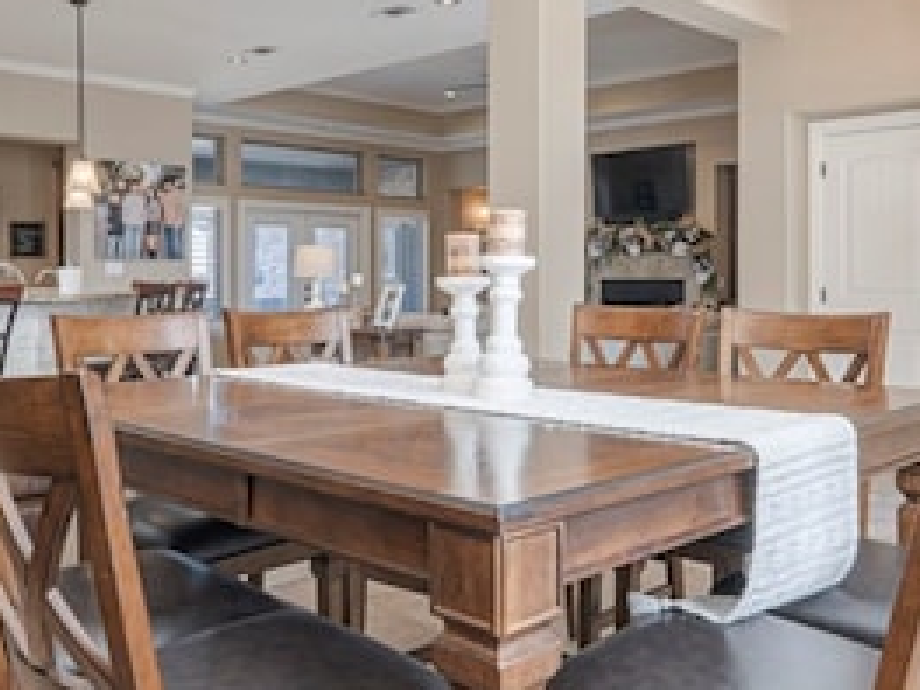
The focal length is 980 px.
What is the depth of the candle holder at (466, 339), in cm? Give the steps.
Opposite edges: (463, 275), (468, 389)
Actual span ≈ 23.9 cm
Span in the image = √((468 - 463)² + (389 - 275)²) = 114 px
Distance from the camera = focal length × actual span / span in the image = 980 × 23.9 / 114 = 205.5 cm
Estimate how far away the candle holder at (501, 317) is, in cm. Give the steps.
Opposite edges: (507, 253), (505, 399)
Actual span ≈ 27.9 cm
Span in the image = √((507 - 505)² + (399 - 253)²) = 146 px
Distance from the camera = focal length × actual span / span in the image = 980 × 27.9 / 146 = 187.3 cm
